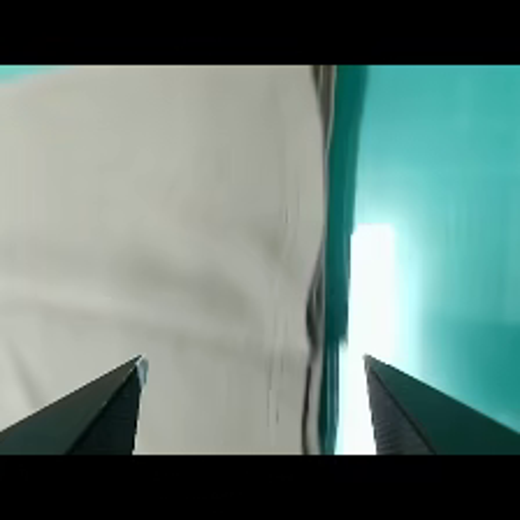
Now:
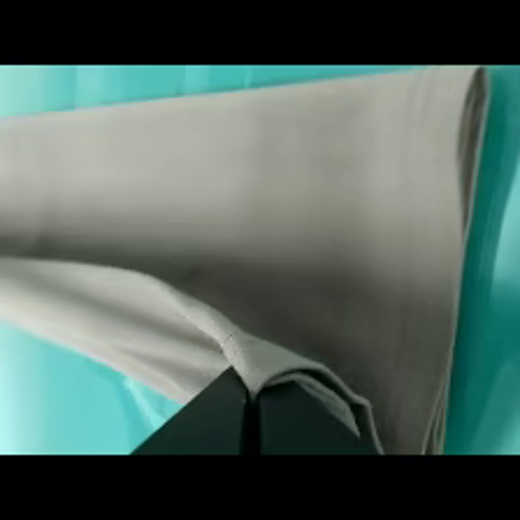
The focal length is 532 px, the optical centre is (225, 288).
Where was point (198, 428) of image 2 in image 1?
on the gripper
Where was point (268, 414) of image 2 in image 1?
on the gripper
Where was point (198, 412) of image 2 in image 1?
on the gripper
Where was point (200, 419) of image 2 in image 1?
on the gripper
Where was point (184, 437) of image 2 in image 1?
on the gripper
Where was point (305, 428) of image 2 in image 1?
on the gripper
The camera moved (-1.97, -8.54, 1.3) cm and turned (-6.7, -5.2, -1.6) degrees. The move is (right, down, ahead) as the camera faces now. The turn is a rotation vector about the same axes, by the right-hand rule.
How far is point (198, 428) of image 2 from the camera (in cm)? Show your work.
In image 1: it moves with the camera, so can't triangulate
Depth by eye ≈ 11.5 cm
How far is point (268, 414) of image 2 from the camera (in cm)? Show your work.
In image 1: it moves with the camera, so can't triangulate
Depth by eye ≈ 12.4 cm
